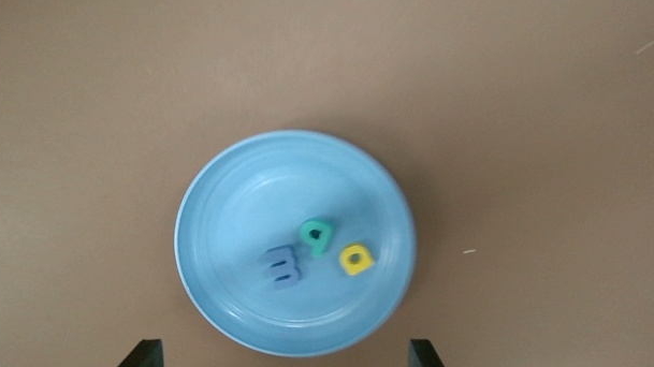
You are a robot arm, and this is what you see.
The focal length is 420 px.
So is the blue plate at (278, 180) left of the fingers, or right of them?
left
Teleop check — nudging the hand 0.12 m forward, would it still be short of the blue plate at (278, 180)? Yes or no?
yes
Please report the up or down distance, in the wrist camera image, between the gripper's pointing line and the blue plate at (278, 180). Answer in m.
up: 0.054 m
